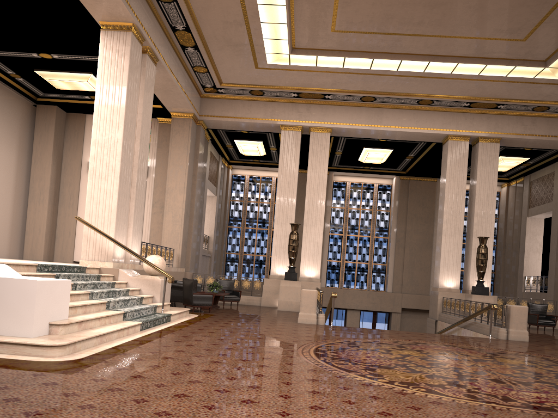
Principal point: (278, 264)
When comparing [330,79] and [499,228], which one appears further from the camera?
[499,228]

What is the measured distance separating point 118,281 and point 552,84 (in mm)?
13381

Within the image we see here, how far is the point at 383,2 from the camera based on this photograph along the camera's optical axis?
1090cm

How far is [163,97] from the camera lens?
1491 centimetres

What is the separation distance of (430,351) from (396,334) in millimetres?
2349

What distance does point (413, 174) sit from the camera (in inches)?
897

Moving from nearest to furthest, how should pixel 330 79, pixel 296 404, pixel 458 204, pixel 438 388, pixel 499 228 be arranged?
pixel 296 404
pixel 438 388
pixel 330 79
pixel 458 204
pixel 499 228

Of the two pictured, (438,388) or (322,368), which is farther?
(322,368)

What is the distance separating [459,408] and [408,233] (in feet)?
64.2

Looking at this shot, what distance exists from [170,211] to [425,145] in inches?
392

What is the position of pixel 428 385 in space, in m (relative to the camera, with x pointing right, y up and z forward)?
(1.65, -1.34, 5.30)

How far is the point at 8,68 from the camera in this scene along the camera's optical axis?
551 inches

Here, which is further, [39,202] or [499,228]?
[499,228]

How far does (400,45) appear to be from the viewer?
42.0 feet

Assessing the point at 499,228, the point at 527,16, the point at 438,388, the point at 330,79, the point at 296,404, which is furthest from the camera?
the point at 499,228

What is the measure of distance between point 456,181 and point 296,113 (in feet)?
19.7

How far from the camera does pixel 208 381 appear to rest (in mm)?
4627

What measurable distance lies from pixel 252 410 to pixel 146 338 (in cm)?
373

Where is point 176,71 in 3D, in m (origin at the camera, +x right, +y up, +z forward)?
(-2.93, 5.50, 13.70)

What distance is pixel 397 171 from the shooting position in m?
22.9

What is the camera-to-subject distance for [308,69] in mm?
14360

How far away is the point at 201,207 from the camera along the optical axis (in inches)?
738

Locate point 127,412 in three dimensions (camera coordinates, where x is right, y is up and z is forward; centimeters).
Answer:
(-109, -107, 346)
